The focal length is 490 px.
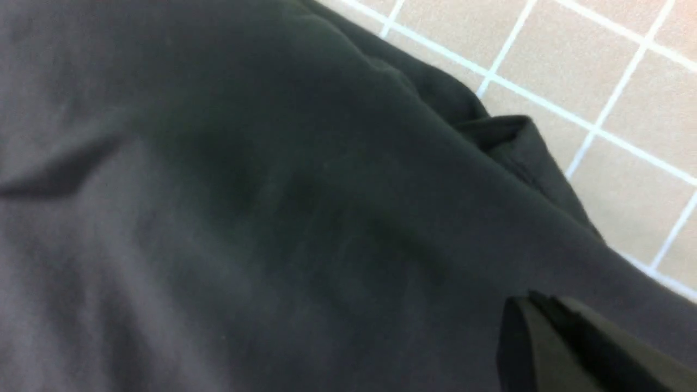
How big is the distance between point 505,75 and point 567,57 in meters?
0.03

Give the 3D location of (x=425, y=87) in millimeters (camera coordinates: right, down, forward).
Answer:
(28, -50, 211)

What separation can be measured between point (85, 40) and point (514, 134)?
0.610 ft

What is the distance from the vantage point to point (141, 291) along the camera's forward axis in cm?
20.2

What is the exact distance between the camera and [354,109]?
0.661ft

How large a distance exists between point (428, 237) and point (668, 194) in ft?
0.34

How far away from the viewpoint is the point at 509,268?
0.629 ft

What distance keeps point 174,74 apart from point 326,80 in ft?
0.21

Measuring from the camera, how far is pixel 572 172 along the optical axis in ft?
0.69

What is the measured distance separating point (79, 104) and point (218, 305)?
10.5 centimetres

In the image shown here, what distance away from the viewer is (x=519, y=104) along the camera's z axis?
21.4 cm

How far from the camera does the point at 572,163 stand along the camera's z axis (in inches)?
8.33

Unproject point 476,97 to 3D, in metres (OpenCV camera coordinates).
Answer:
(0.050, -0.046, 0.210)

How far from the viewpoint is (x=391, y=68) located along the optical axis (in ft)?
0.69

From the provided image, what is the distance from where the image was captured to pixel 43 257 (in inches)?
8.27

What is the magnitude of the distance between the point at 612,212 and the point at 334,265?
0.391 ft

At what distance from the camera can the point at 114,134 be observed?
0.673 feet

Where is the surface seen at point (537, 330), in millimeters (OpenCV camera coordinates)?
(34, 24, 94)
